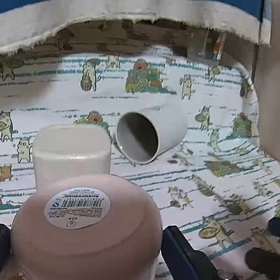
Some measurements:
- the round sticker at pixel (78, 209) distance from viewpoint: 4 inches
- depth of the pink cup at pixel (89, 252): 3 inches
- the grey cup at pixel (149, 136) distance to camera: 16 inches
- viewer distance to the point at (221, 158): 18 inches
